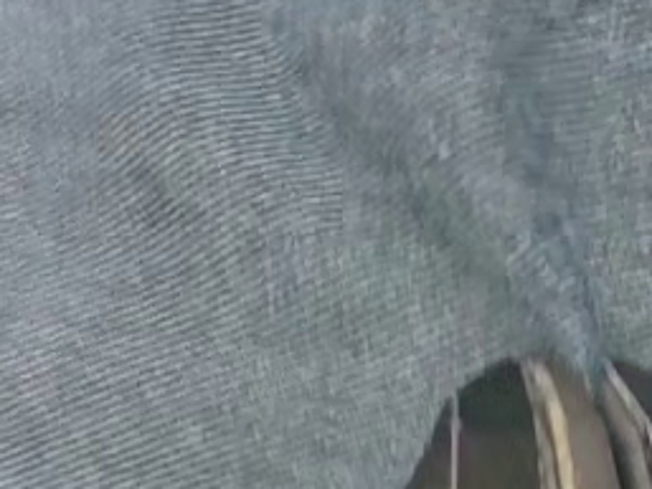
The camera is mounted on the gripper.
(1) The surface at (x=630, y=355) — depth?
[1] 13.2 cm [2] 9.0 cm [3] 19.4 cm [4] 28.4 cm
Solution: [2] 9.0 cm
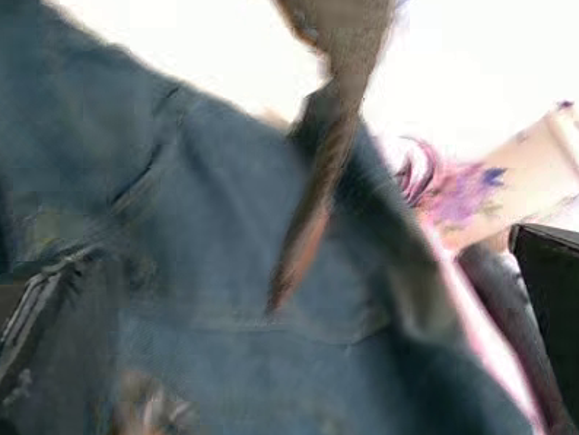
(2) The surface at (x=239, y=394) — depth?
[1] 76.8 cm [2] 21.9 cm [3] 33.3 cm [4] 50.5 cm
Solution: [2] 21.9 cm
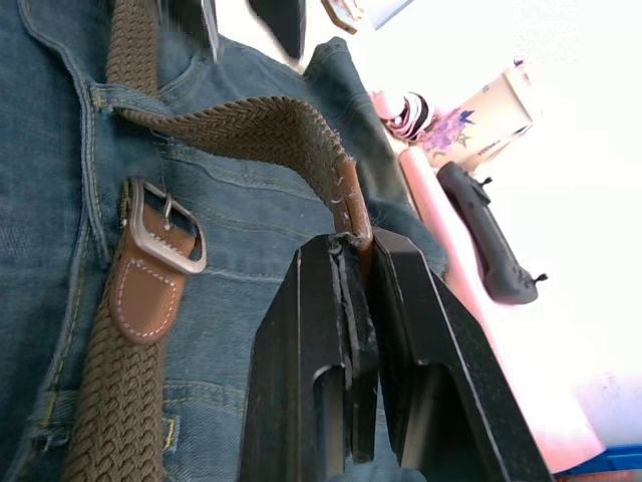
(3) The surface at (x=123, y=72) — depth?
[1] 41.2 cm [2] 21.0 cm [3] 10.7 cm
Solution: [2] 21.0 cm
